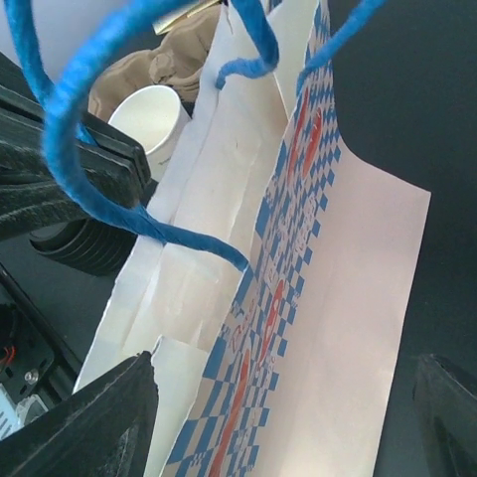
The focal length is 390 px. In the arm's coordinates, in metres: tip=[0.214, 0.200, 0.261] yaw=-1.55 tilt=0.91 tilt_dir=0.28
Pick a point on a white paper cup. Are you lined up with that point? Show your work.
White paper cup: pixel (151, 116)
Going straight down, the gripper lands at: (381, 398)
Offset right in the picture ≈ -0.200 m
Offset up in the picture ≈ 0.276 m
Picture right, in the arm's axes = (cos(yaw), sin(yaw)) = (cos(-1.55), sin(-1.55)) = (0.021, -1.000)
Picture up, in the arm's axes = (-sin(yaw), cos(yaw)) = (1.000, 0.021)
Move = offset right × picture right + offset up × picture up = -0.200 × (0.021, -1.000) + 0.276 × (1.000, 0.021) = (0.272, 0.206) m
Target = tip + move = (0.214, 0.200) + (0.272, 0.206) = (0.486, 0.406) m
Distance to move = √(0.272² + 0.206²) = 0.341 m
Lined up (within 0.02 m)? 0.341 ≥ 0.02, so no
